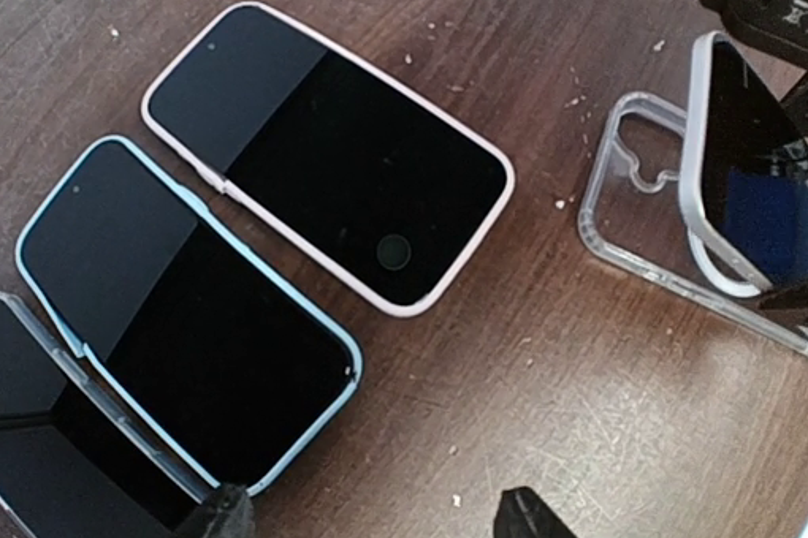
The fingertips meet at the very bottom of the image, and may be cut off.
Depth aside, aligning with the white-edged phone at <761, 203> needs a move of 13 cm to the right and 4 cm up.
